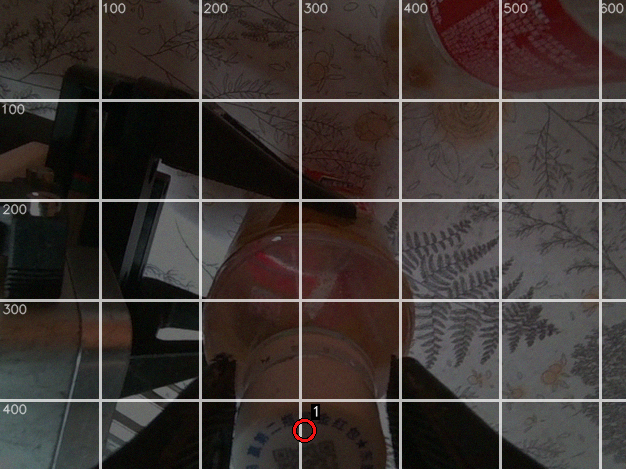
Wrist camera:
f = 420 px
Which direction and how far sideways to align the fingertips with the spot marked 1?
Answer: 0.002m left
